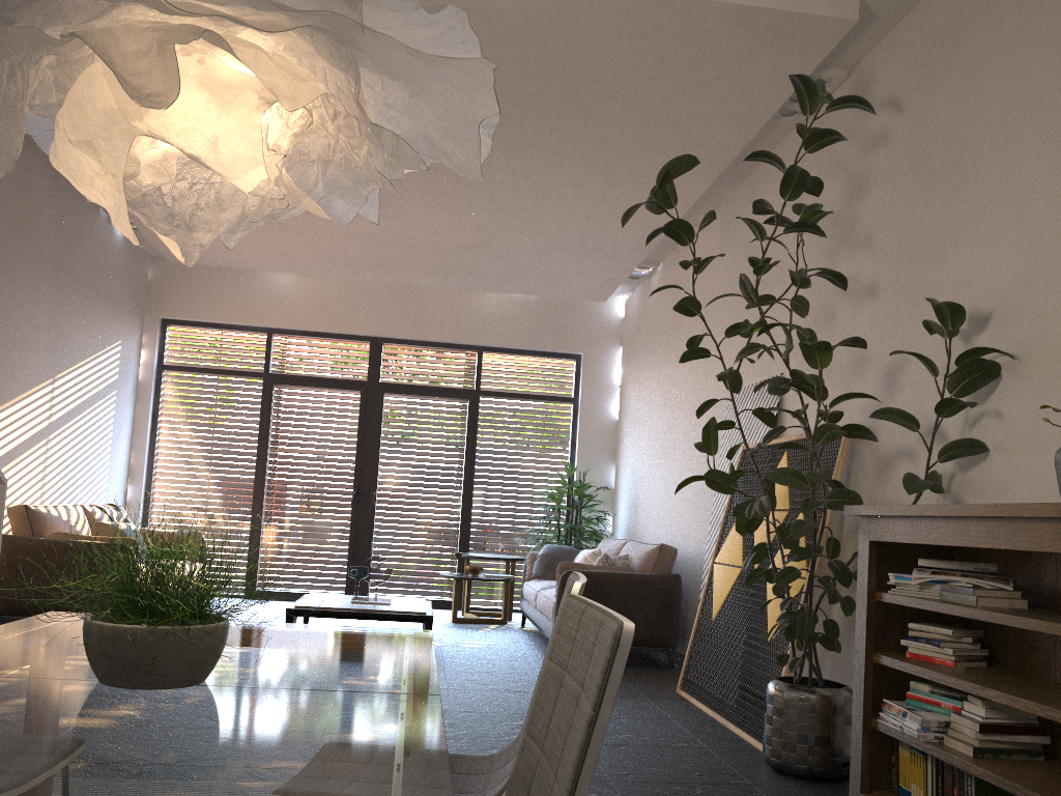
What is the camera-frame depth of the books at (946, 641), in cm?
337.1
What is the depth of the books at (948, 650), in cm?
336.1
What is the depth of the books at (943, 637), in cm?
336.5
